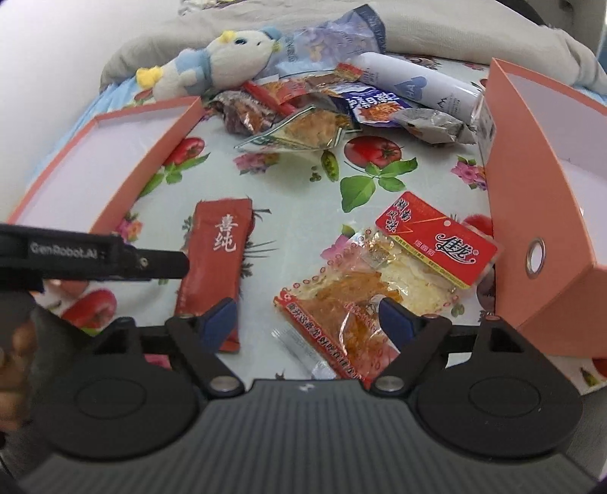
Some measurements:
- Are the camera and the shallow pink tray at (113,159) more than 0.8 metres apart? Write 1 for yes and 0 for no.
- 0
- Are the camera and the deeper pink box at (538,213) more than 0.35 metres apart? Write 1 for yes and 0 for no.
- 0
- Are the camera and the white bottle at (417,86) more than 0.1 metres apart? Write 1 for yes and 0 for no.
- 1
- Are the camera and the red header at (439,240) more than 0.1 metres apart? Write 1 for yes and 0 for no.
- 1
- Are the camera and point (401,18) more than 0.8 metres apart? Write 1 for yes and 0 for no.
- 0
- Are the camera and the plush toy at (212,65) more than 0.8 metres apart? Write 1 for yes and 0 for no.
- 0
